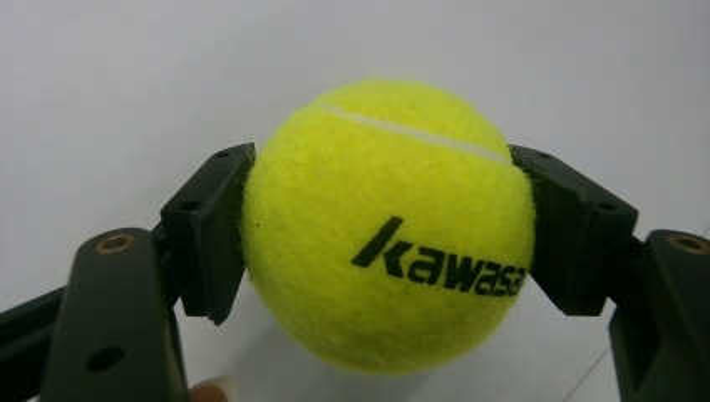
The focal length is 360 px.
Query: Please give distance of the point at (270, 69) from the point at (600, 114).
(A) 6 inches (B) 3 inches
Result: (A) 6 inches
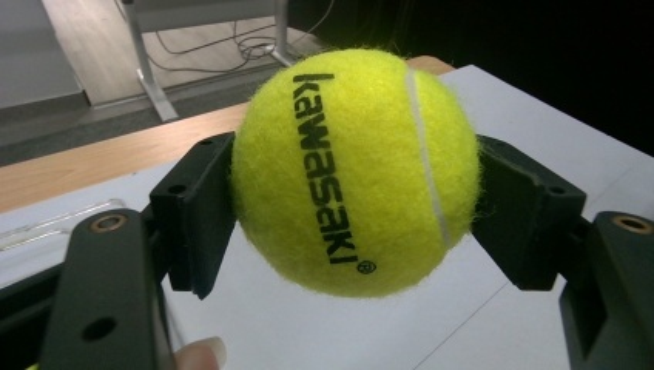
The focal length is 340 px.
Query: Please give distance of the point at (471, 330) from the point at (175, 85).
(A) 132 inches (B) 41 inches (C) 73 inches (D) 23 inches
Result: (C) 73 inches
